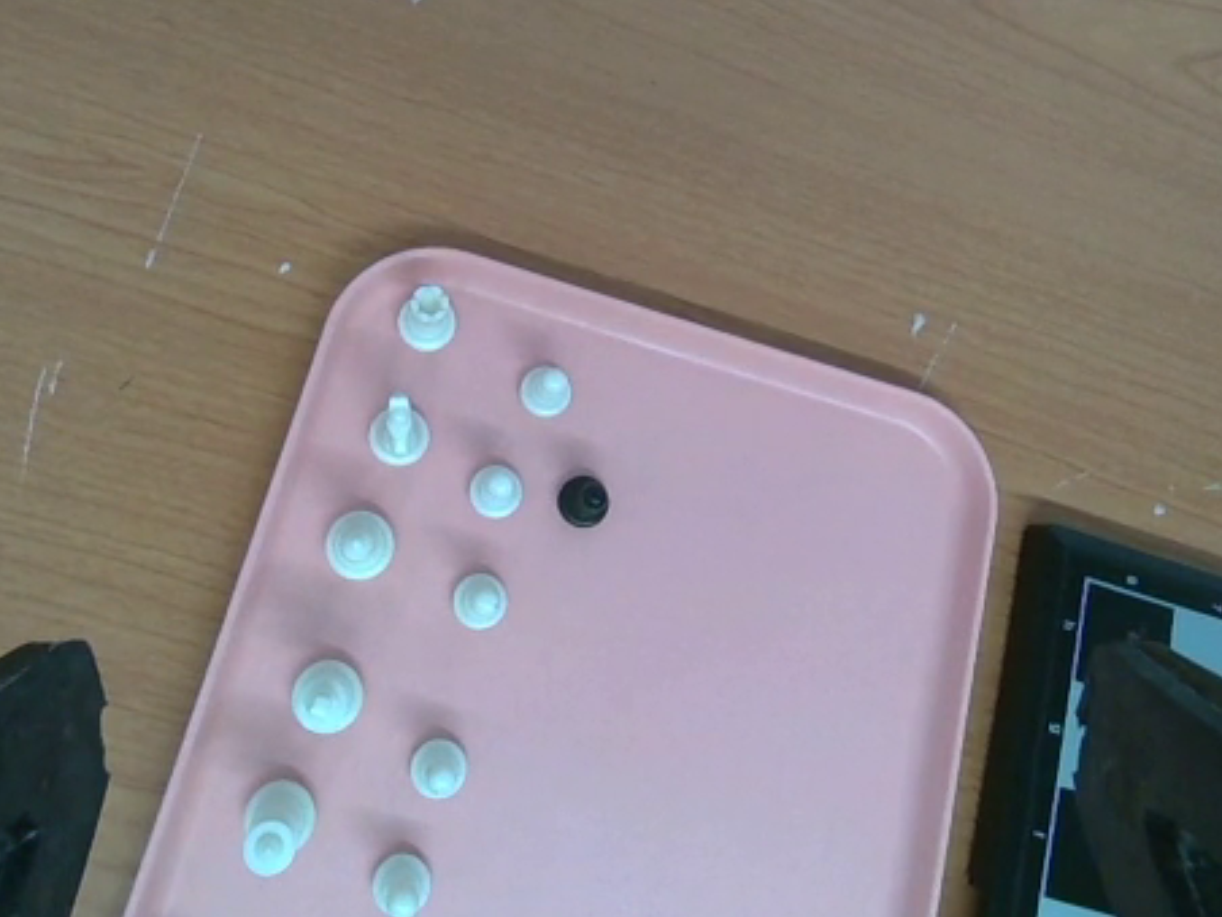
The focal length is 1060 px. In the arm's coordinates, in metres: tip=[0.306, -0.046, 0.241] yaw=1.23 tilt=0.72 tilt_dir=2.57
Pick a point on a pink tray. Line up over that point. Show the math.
Pink tray: pixel (706, 720)
Going straight down, the gripper lands at: (440, 645)
Offset right in the picture ~ 0.080 m
Offset up in the picture ~ -0.023 m
Picture right, in the arm's axes = (cos(yaw), sin(yaw)) = (cos(1.23), sin(1.23)) = (0.334, 0.942)
Picture up, in the arm's axes = (-sin(yaw), cos(yaw)) = (-0.942, 0.334)
Move = offset right * picture right + offset up * picture up = 0.080 * (0.334, 0.942) + (-0.023) * (-0.942, 0.334) = (0.048, 0.068) m
Target = tip + move = (0.306, -0.046) + (0.048, 0.068) = (0.354, 0.022) m
Distance to move = sqrt(0.048**2 + 0.068**2) = 0.083 m
Lined up before moving (within 0.02 m)? 0.083 >= 0.02, so no
